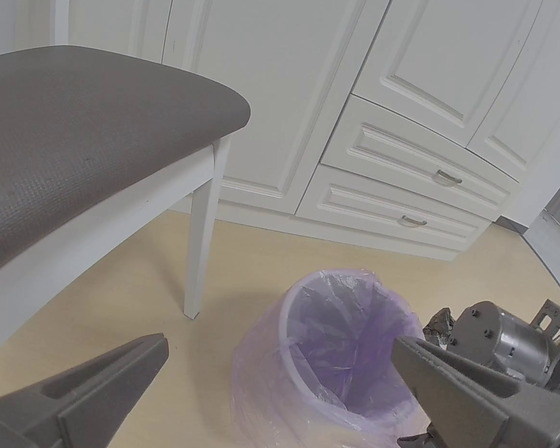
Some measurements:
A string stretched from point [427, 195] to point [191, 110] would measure 743 millimeters.
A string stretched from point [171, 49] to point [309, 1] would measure 284 millimeters.
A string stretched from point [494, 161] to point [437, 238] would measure 348 millimeters.
